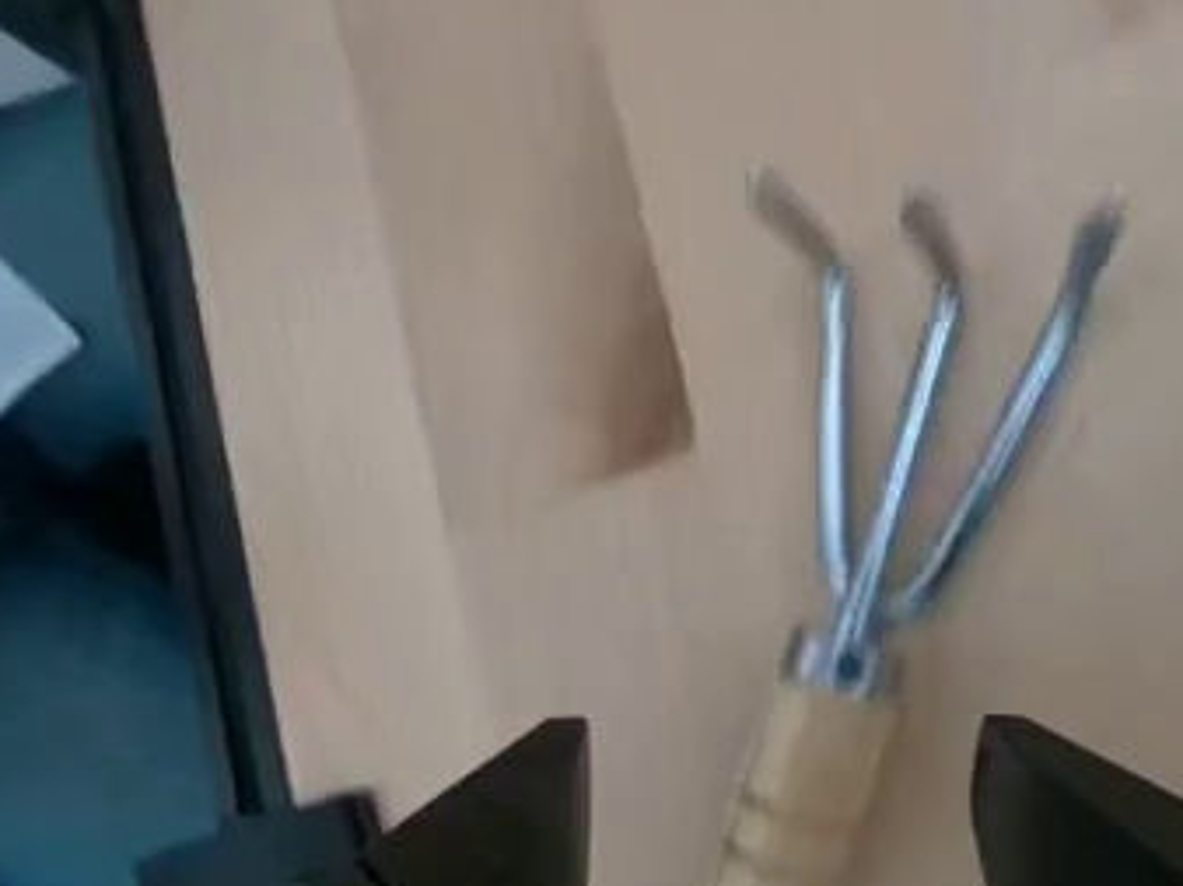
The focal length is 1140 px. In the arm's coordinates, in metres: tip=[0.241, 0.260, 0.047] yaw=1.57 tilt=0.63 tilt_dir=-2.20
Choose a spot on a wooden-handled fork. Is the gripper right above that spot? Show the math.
Wooden-handled fork: pixel (806, 772)
Where the gripper would land: (932, 704)
Error right in the image ~ -0.013 m
Error up in the image ~ -0.008 m
Image right, in the arm's axes = (cos(yaw), sin(yaw)) = (cos(1.57), sin(1.57)) = (0.001, 1.000)
Image up, in the arm's axes = (-sin(yaw), cos(yaw)) = (-1.000, 0.001)
Move = error right * image right + error up * image up = -0.013 * (0.001, 1.000) + (-0.008) * (-1.000, 0.001) = (0.008, -0.013) m
Goal = tip + move = (0.241, 0.260) + (0.008, -0.013) = (0.249, 0.247) m
Distance to move = sqrt(0.008**2 + (-0.013)**2) = 0.015 m
Lined up (within 0.02 m)? 0.015 < 0.02, so yes
